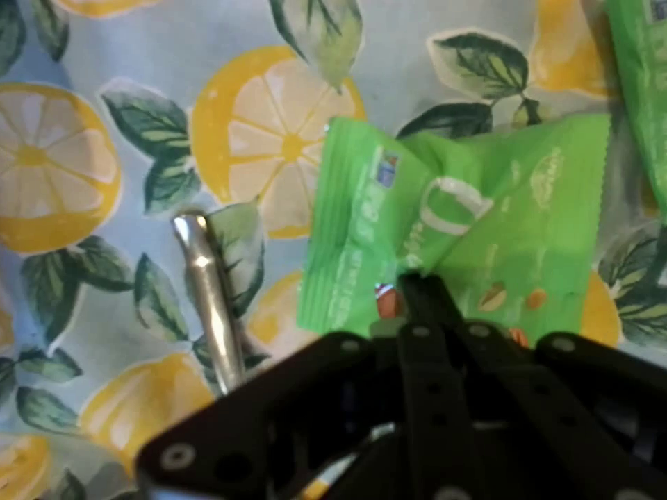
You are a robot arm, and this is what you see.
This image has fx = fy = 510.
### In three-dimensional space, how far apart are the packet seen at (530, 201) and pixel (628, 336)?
8.9 cm.

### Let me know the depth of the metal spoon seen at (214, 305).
22.5 cm.

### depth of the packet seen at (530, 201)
16.0 cm.

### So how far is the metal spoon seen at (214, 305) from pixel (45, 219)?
8.8 cm.

